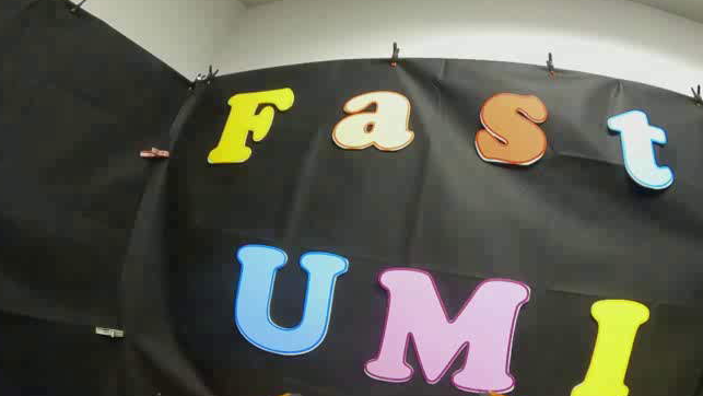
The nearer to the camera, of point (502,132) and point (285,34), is point (502,132).
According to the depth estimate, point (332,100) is 1.095 m from the camera.
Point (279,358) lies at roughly 0.831 m from the camera.
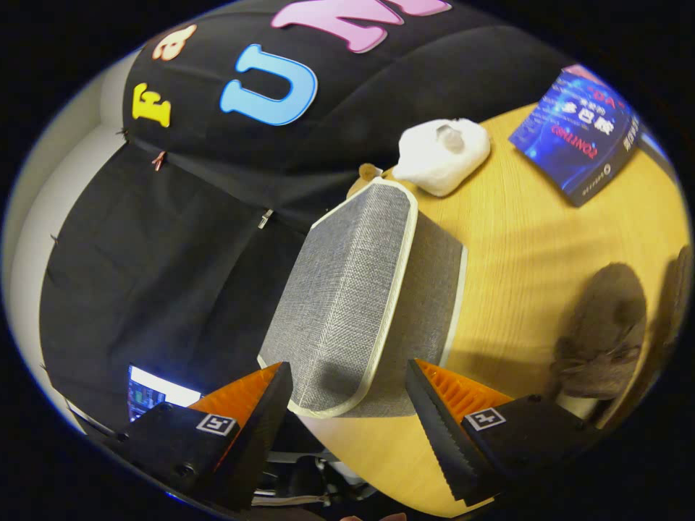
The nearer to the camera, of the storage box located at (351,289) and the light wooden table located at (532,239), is the storage box.
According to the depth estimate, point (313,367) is 0.167 m from the camera.
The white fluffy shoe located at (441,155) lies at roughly 0.325 m from the camera.
